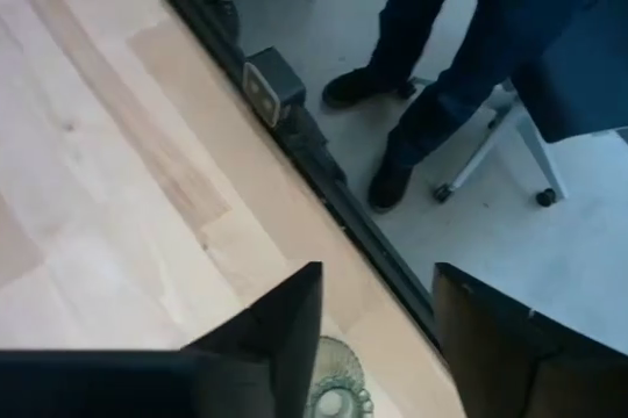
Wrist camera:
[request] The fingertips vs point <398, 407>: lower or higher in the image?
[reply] higher
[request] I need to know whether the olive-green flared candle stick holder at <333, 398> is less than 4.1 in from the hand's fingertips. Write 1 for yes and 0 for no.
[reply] 0
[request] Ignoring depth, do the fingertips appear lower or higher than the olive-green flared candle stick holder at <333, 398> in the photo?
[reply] higher
